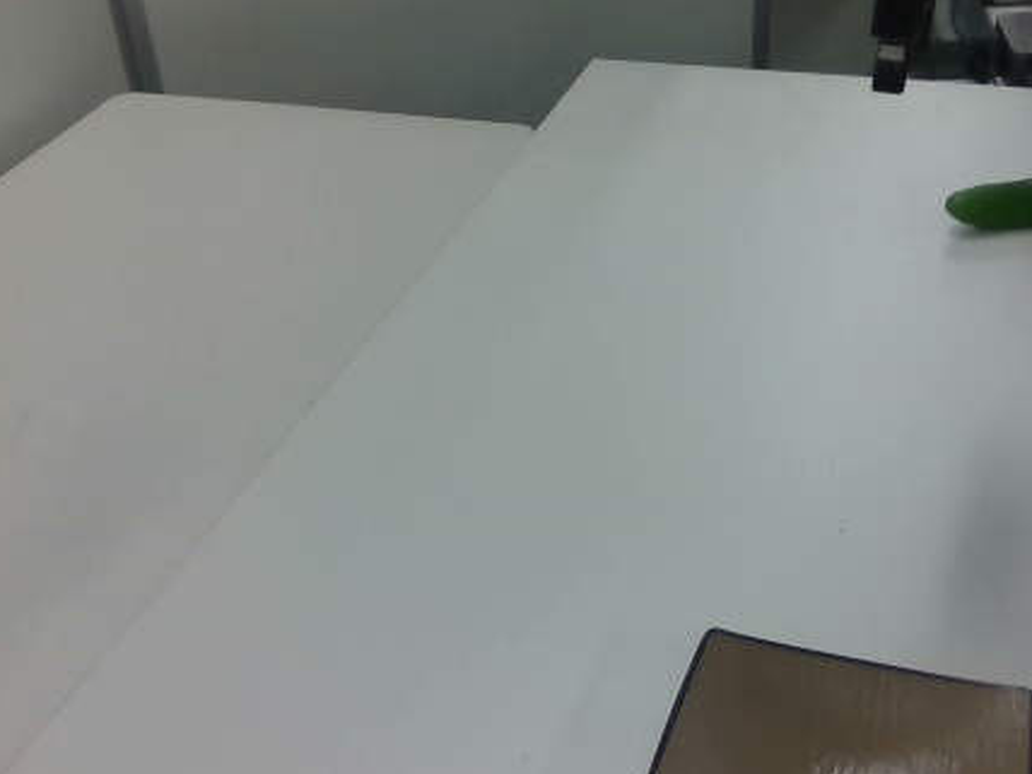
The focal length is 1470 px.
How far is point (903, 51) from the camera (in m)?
0.993
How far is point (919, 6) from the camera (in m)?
0.977
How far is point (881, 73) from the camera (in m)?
1.000
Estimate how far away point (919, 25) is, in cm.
107.0
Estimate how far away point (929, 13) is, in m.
1.063
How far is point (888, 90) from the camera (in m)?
1.012
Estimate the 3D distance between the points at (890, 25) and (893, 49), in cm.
2.6
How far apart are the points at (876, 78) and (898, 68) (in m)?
0.020
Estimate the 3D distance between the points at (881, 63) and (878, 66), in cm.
0.2
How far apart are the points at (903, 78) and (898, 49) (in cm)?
2.4
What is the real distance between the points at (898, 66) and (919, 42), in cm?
10.1
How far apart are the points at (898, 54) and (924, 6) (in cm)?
3.5
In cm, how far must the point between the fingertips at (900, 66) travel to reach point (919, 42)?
4.3
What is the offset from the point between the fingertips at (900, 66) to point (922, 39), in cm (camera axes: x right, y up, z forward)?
2.3, 2.6, 2.6
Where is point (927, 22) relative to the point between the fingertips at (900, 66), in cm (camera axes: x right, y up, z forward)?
2.4, 3.6, 1.8
